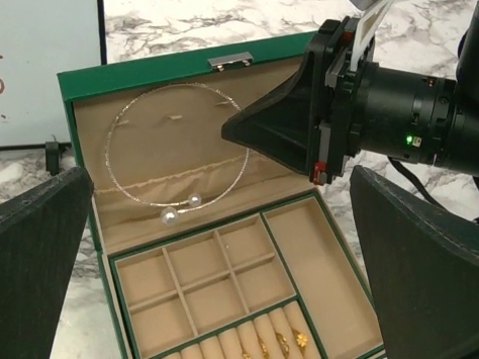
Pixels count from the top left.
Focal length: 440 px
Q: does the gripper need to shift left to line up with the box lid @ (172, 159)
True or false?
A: True.
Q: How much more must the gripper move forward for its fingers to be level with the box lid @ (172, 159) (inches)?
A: 5.2 in more.
